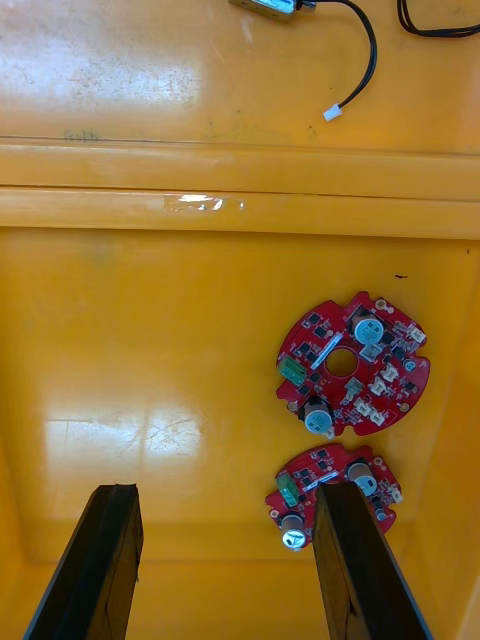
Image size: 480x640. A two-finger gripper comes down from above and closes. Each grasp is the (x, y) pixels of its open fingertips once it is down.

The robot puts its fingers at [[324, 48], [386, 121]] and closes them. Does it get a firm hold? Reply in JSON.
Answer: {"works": true}

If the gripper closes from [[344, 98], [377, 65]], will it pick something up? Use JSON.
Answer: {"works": false, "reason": "slips"}

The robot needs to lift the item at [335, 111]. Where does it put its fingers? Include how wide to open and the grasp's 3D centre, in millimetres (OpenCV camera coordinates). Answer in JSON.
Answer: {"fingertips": [[309, 62], [399, 112]], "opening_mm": 52, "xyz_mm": [63, -112, 196]}

